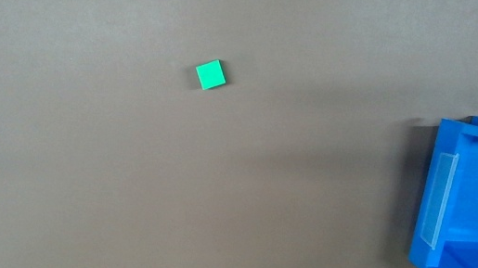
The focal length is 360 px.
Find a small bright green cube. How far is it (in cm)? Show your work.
Position in the image: (210, 74)
Opposite edges: (207, 63), (214, 86)
Apparent size = sqrt((214 - 207)^2 + (86 - 63)^2) = 24 px
True size: about 3.4 cm
Depth = focal length * true size / apparent size = 360 * 3.4 / 24 = 51.0 cm
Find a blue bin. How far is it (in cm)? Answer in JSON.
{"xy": [459, 244], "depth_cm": 62.1}
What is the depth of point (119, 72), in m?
0.559
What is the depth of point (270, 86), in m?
0.558
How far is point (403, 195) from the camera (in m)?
0.605
